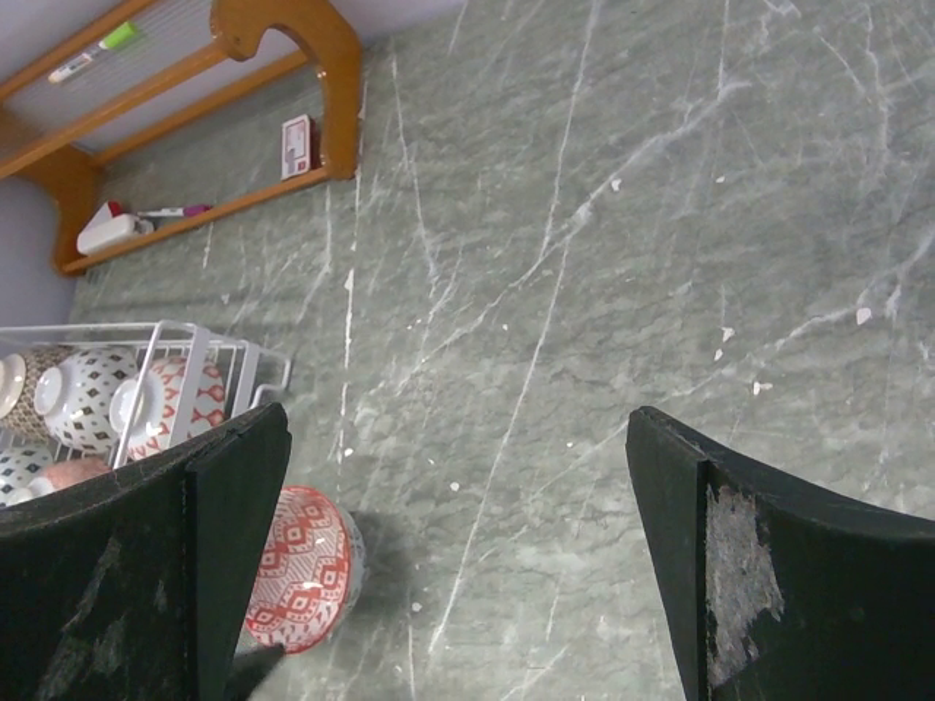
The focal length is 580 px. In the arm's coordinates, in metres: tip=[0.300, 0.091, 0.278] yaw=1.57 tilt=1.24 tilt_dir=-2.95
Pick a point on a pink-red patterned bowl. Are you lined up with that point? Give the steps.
Pink-red patterned bowl: at (310, 577)
Where the gripper would land if lowered straight down: (669, 482)
Error right in the picture ≈ -0.239 m
Error up in the picture ≈ -0.065 m
Picture right, in the arm's axes = (cos(yaw), sin(yaw)) = (cos(1.57), sin(1.57)) = (0.001, 1.000)
Picture up, in the arm's axes = (-sin(yaw), cos(yaw)) = (-1.000, 0.001)
Move = error right × picture right + error up × picture up = -0.239 × (0.001, 1.000) + (-0.065) × (-1.000, 0.001) = (0.065, -0.239) m
New position = tip + move = (0.300, 0.091) + (0.065, -0.239) = (0.365, -0.148) m
Distance to move = √(0.065² + (-0.239)²) = 0.248 m
Lined up (within 0.02 m)? 0.248 ≥ 0.02, so no
